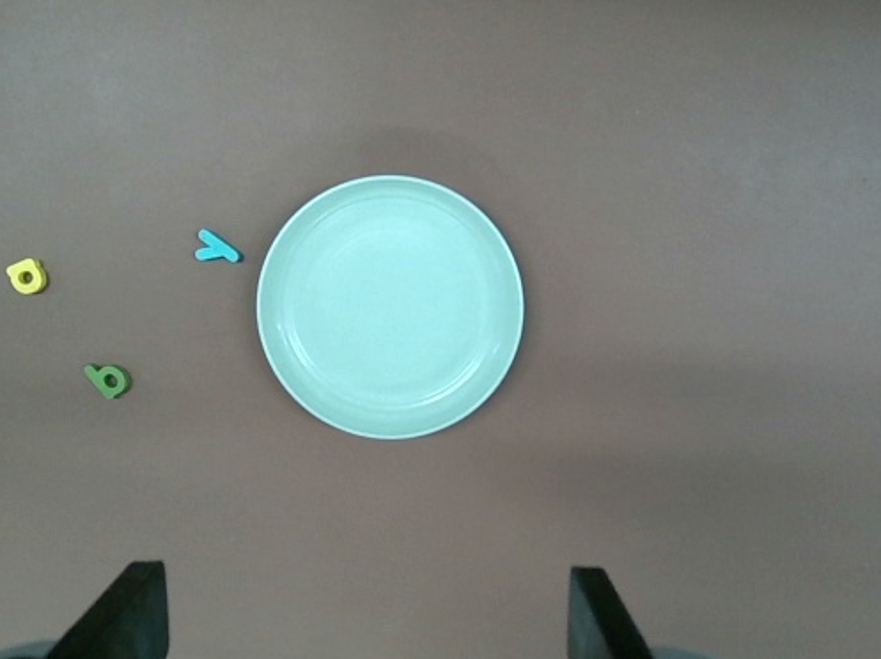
1. For a 3 in opening, is the green plate narrow enough?
A. No B. Yes
A
2. the depth at the green plate?
A. 62.4 in B. 20.9 in C. 36.1 in D. 12.1 in
B
